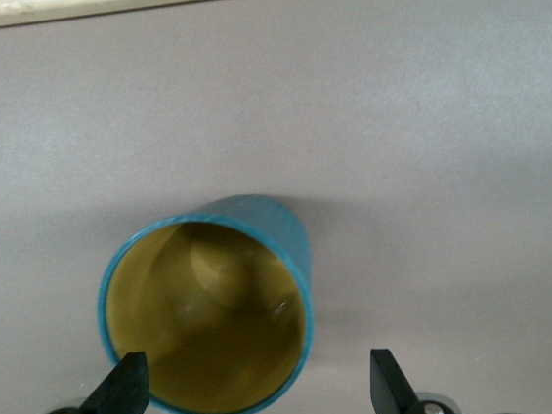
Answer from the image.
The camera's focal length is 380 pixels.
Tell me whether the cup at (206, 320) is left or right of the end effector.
My answer: left.
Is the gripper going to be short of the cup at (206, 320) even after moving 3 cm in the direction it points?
yes
